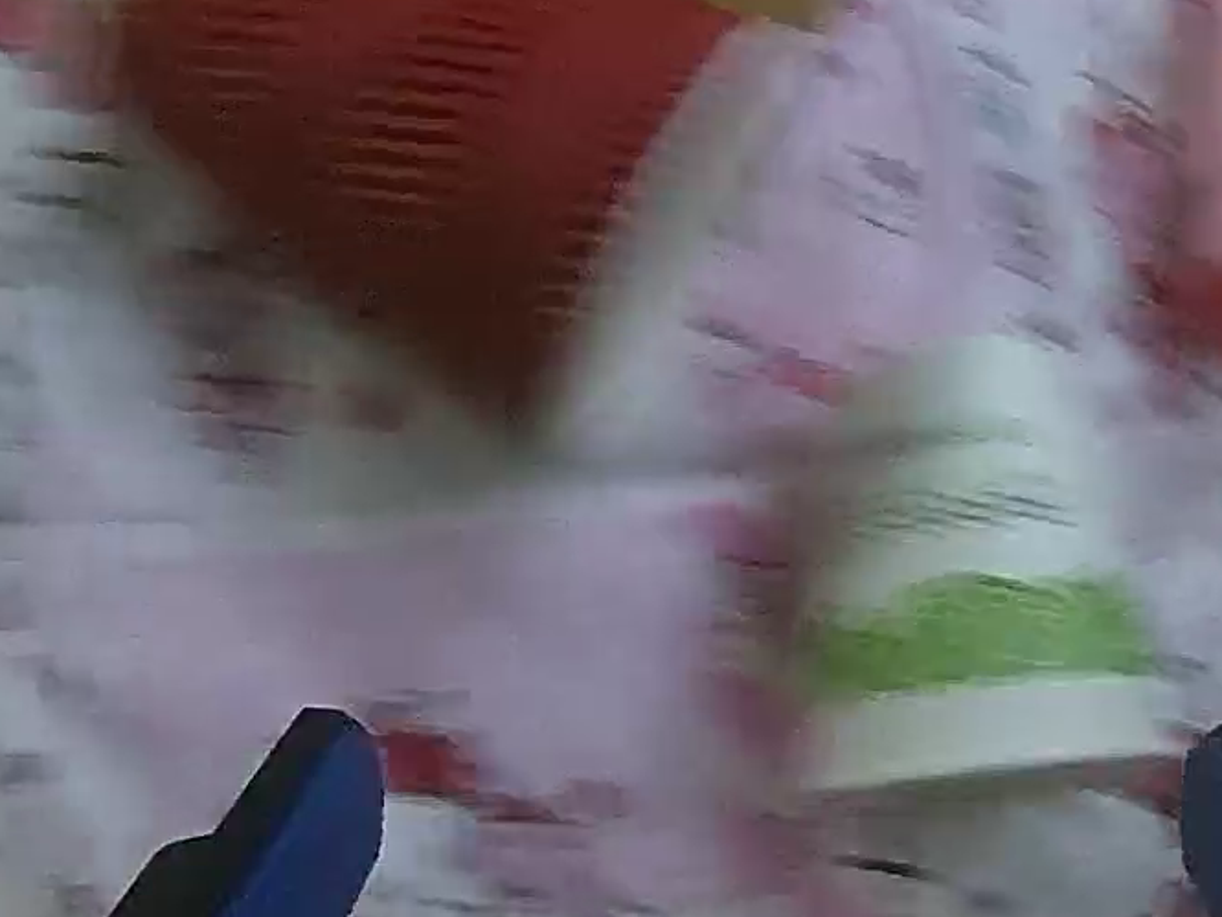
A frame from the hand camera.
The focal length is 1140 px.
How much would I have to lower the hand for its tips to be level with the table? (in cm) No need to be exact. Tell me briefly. I'd estimate 9 cm.
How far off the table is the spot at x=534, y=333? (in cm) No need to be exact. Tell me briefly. Its height is 6 cm.
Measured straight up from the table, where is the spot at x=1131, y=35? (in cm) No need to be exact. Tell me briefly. It's 0 cm up.
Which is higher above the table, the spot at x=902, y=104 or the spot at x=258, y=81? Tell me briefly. It's the spot at x=258, y=81.
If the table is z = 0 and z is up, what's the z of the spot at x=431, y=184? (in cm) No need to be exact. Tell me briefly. It's 6 cm up.
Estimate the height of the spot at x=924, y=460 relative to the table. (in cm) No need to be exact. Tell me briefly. It's 4 cm up.
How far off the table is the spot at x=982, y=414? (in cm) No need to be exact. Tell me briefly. Its height is 5 cm.
